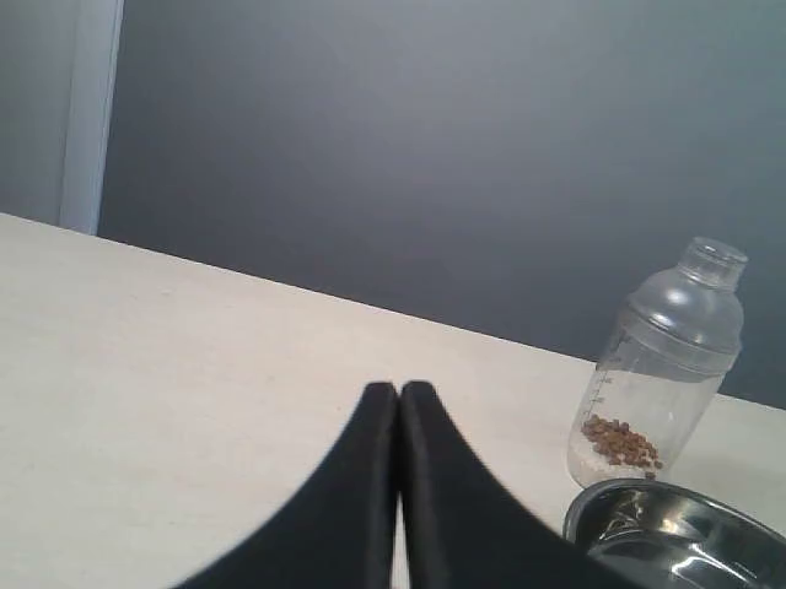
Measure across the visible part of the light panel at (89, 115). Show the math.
Physical size ≈ 6.3 cm
Opposite edges: (69, 113), (109, 117)
Size in the image = √((109 - 69)² + (117 - 113)²) = 40 px
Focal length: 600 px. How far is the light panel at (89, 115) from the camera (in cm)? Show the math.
Depth = focal length · physical size / size in the image = 600 · 6.3 / 40 = 94.5 cm
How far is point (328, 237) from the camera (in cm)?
104.2
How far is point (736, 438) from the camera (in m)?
0.683
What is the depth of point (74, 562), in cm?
32.3
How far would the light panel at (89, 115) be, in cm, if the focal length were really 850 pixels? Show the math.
Depth = focal length · physical size / size in the image = 850 · 6.3 / 40 = 133.9 cm
